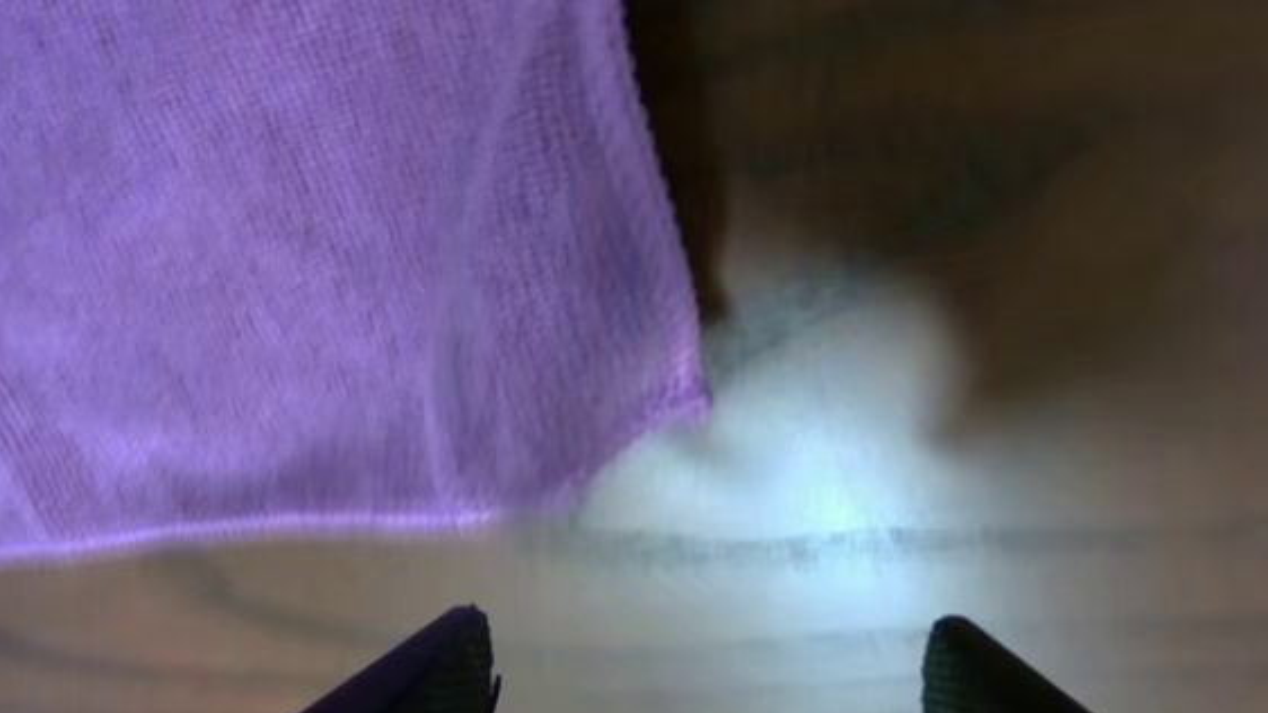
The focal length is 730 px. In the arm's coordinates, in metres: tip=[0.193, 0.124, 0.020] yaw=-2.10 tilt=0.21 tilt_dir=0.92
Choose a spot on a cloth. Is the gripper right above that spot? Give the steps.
Cloth: at (344, 323)
Going straight down, the gripper lands at: (748, 523)
Error right in the image ≈ -0.073 m
Error up in the image ≈ 0.032 m
Image right, in the arm's axes = (cos(yaw), sin(yaw)) = (cos(-2.10), sin(-2.10)) = (-0.505, -0.863)
Image up, in the arm's axes = (-sin(yaw), cos(yaw)) = (0.863, -0.505)
Move = error right × image right + error up × image up = -0.073 × (-0.505, -0.863) + 0.032 × (0.863, -0.505) = (0.064, 0.047) m
Target = tip + move = (0.193, 0.124) + (0.064, 0.047) = (0.257, 0.171) m
Distance to move = √(0.064² + 0.047²) = 0.079 m
Lined up (within 0.02 m)? 0.079 ≥ 0.02, so no
